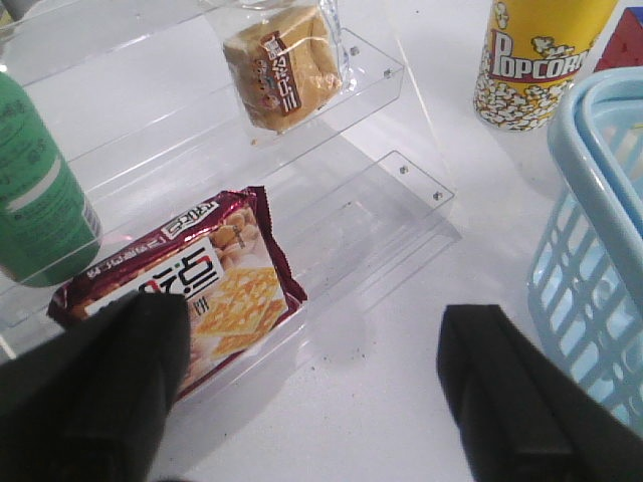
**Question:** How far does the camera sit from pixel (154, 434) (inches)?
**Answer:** Approximately 3.4 inches

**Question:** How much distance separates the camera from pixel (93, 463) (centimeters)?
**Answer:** Approximately 7.1 centimeters

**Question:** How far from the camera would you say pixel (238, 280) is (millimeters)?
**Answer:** Approximately 340 millimeters

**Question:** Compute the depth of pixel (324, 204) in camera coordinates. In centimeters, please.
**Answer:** Approximately 48.7 centimeters

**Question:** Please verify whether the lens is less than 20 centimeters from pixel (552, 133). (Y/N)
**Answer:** N

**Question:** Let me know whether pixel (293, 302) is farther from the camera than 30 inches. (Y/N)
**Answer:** N

